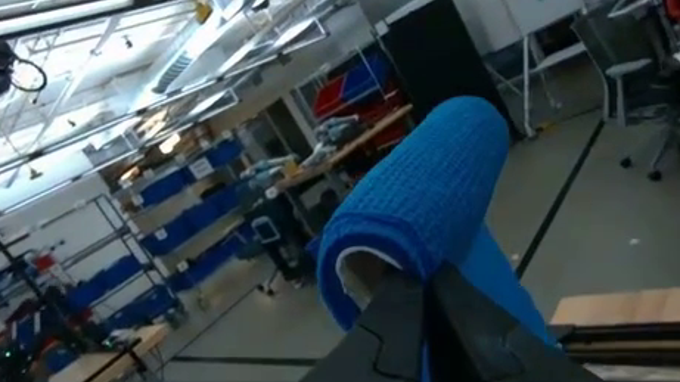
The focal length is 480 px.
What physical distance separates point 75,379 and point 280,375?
1.255m

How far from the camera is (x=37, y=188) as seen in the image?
4.919 m

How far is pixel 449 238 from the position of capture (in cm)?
10.2

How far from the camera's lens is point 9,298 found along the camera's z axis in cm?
458.4

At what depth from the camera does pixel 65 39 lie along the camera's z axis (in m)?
4.184

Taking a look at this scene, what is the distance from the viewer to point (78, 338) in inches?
99.16

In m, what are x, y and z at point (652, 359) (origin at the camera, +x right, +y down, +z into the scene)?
(0.449, 0.241, 0.637)

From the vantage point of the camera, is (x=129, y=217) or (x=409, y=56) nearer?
(x=409, y=56)

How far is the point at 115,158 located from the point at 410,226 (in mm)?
5770

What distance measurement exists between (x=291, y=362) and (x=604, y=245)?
6.650 feet

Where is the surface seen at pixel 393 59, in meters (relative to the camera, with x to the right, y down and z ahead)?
(0.524, -1.264, 4.609)

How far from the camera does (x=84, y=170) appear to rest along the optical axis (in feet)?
16.911

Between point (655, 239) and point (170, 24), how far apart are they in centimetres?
469.5

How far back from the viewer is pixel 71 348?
8.440 ft

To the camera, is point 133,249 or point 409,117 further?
point 133,249

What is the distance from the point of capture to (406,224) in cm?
9.8

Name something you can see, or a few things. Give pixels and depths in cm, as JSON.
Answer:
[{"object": "bandage", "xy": [416, 205], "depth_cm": 10.3}]
